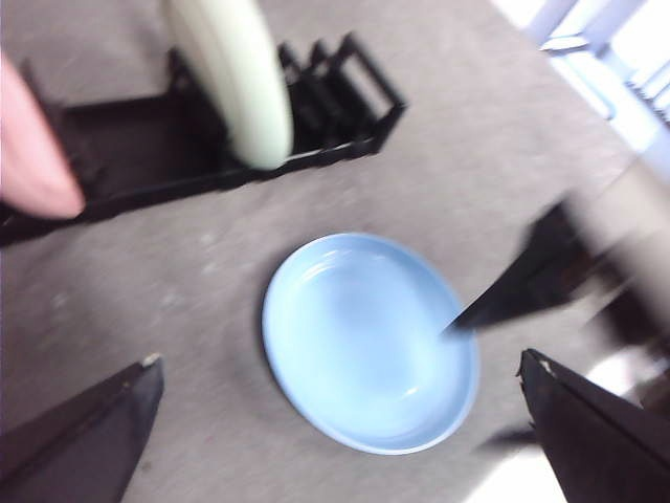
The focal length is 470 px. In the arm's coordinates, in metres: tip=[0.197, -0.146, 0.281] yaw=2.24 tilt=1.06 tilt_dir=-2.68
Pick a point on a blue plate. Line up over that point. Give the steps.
Blue plate: pixel (357, 308)
Going straight down, the gripper lands: below the picture
Gap right in the picture ≈ 0.102 m
Gap up in the picture ≈ 0.181 m
Picture right, in the arm's axes = (cos(yaw), sin(yaw)) = (cos(2.24), sin(2.24)) = (-0.620, 0.784)
Picture up, in the arm's axes = (-sin(yaw), cos(yaw)) = (-0.784, -0.620)
Move = gap right × picture right + gap up × picture up = 0.102 × (-0.620, 0.784) + 0.181 × (-0.784, -0.620) = (-0.205, -0.032) m
New position = tip + move = (0.197, -0.146) + (-0.205, -0.032) = (-0.008, -0.178) m
Distance to move = √((-0.205)² + (-0.032)²) = 0.207 m
Already lined up (within 0.02 m)? 0.207 ≥ 0.02, so no
